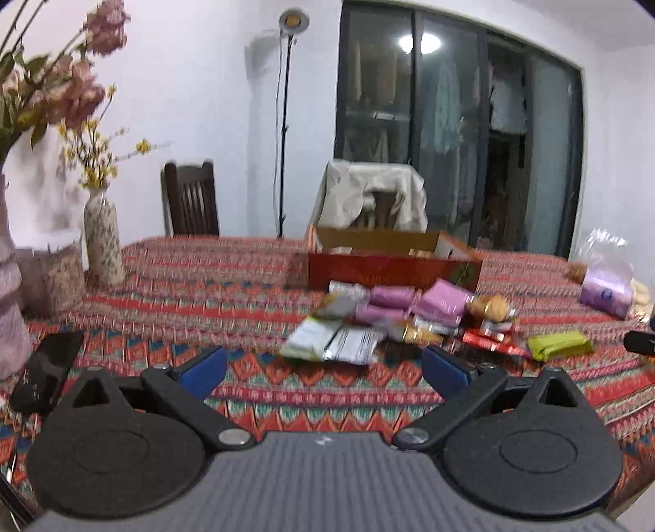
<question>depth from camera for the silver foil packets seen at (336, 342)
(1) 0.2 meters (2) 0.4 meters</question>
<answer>(2) 0.4 meters</answer>
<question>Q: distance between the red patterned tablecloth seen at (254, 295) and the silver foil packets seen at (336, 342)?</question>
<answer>0.2 meters</answer>
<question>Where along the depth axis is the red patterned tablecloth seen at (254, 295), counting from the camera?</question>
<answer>0.5 meters</answer>
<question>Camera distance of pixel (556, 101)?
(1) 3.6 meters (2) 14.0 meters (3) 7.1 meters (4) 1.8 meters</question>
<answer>(4) 1.8 meters</answer>
